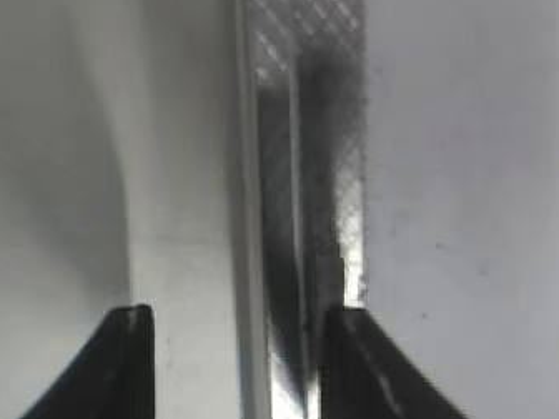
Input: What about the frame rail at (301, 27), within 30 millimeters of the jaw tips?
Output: no
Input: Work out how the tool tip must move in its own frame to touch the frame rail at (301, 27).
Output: right by 9 millimeters, up by 52 millimeters, forward by 8 millimeters
